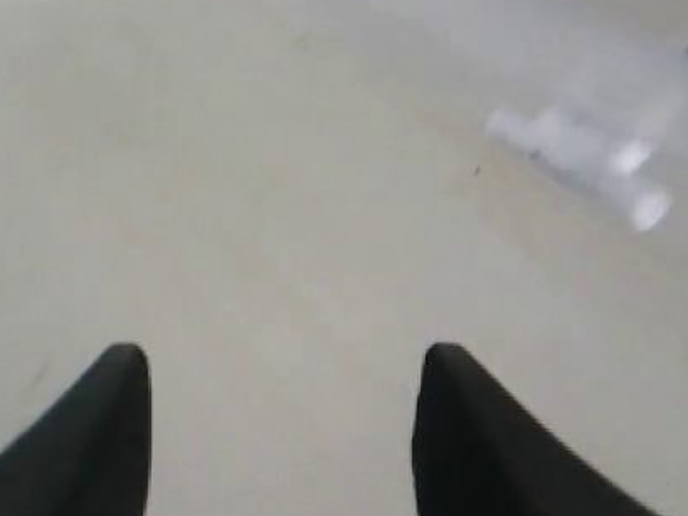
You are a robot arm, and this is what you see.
### please estimate depth for point (x=317, y=199)
Give it in mm.
Around 289 millimeters.

### Which of point (x=683, y=200) and point (x=288, y=357) is the camera farther from?
Point (x=288, y=357).

### What's the distance between point (x=616, y=288) and point (x=683, y=200)? Give it in mm.
Around 27 millimeters.

### What is the depth value of point (x=103, y=274)? Give it in mm.
Around 347 millimeters.

### Give me the range from the camera to point (x=616, y=288). Give it in mm.
Around 215 millimeters.

### quick check: point (x=98, y=64) or point (x=465, y=41) closer to cam?
Point (x=465, y=41).

